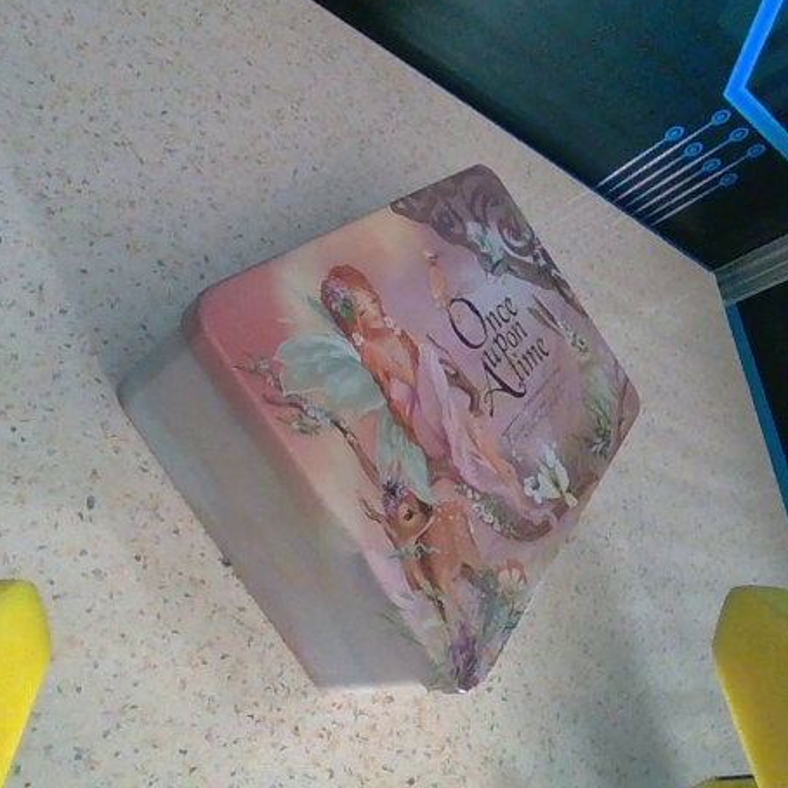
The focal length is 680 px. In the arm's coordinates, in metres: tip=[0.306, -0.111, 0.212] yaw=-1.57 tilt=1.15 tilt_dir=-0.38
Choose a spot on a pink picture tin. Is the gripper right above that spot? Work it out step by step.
Pink picture tin: at (403, 405)
Where the gripper would land: (3, 700)
Gap right in the image ≈ 0.103 m
Gap up in the image ≈ 0.113 m
Image right, in the arm's axes = (cos(yaw), sin(yaw)) = (cos(-1.57), sin(-1.57)) = (0.001, -1.000)
Image up, in the arm's axes = (-sin(yaw), cos(yaw)) = (1.000, 0.001)
Move = gap right · image right + gap up · image up = 0.103 · (0.001, -1.000) + 0.113 · (1.000, 0.001) = (0.113, -0.103) m
Goal = tip + move = (0.306, -0.111) + (0.113, -0.103) = (0.419, -0.214) m
Distance to move = √(0.113² + (-0.103)²) = 0.153 m
Lined up (within 0.02 m)? 0.153 ≥ 0.02, so no
